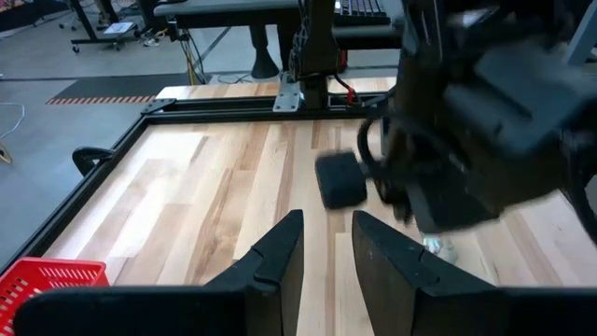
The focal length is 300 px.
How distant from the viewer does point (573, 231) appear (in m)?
0.373

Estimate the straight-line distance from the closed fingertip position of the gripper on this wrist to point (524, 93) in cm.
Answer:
10.7

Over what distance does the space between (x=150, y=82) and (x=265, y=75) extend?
112.2 centimetres

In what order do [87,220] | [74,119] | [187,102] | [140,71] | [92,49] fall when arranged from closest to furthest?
[87,220] < [187,102] < [74,119] < [140,71] < [92,49]

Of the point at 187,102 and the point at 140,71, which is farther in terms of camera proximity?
the point at 140,71

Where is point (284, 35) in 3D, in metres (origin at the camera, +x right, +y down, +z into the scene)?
(-0.046, -0.388, 0.860)

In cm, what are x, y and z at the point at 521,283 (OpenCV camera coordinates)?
(24.4, 12.4, 33.1)

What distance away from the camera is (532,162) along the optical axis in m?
0.129

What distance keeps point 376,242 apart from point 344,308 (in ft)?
0.921

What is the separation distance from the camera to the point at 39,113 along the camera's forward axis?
2.598 metres

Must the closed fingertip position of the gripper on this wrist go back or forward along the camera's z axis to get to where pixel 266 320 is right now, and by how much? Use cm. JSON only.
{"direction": "back", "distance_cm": 6.5}

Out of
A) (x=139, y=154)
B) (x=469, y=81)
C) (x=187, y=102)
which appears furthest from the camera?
(x=187, y=102)

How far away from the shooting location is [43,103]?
9.026 feet

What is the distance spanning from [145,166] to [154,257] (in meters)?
0.208

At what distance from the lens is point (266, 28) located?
8.779 feet

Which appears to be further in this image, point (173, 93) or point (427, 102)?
point (173, 93)

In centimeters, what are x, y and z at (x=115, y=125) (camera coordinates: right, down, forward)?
(-145.3, -35.4, 234.2)

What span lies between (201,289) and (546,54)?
0.562ft

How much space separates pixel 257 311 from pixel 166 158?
574 mm

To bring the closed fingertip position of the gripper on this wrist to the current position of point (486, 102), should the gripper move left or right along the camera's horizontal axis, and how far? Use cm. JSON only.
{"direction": "right", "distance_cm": 8.1}

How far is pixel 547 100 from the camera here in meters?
0.126

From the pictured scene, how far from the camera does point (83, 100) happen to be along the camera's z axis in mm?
2715

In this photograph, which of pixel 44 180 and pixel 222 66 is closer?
pixel 44 180

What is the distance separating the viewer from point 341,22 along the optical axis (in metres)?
0.825

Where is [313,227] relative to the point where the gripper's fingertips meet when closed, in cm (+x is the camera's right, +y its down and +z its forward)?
(0.7, 5.8, 30.4)

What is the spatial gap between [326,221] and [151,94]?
2752mm

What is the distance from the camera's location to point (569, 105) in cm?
11.9
